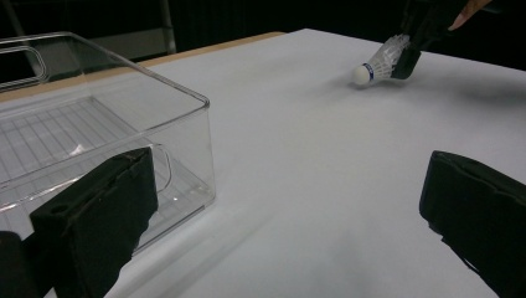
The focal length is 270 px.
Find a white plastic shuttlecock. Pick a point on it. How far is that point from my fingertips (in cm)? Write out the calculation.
Where the fingertips would meet: pixel (286, 167), depth ≈ 11.4 cm
White plastic shuttlecock: pixel (375, 71), depth ≈ 36.0 cm
Ahead = object depth - fingertip depth = 36.0 - 11.4 = 24.6 cm
Right of the fingertips ≈ 14.1 cm
Down from the fingertips ≈ -11.2 cm
Distance = √(ahead² + right² + down²) = √(24.6² + 14.1² + (-11.2)²) = 30.5 cm
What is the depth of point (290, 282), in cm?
15.1
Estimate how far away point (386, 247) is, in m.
0.172
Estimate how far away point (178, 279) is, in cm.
15.1
